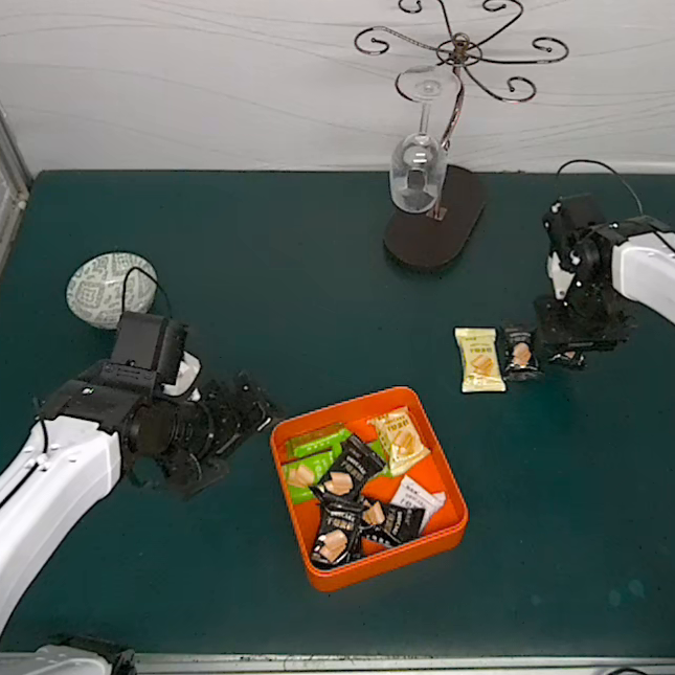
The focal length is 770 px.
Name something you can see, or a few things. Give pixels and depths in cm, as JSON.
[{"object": "black scrolled glass stand", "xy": [427, 240], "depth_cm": 115.3}, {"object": "clear wine glass", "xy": [420, 166], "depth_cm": 96.6}]
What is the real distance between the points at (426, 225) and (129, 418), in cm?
64.5
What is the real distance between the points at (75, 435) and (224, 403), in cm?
21.2
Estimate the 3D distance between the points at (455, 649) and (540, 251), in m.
0.57
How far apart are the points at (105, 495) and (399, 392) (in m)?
0.42
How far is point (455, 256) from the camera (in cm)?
111.7
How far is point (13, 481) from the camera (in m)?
0.52
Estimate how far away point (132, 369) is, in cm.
67.6
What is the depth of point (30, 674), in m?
0.56
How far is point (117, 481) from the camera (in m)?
0.60
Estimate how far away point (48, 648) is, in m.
0.64
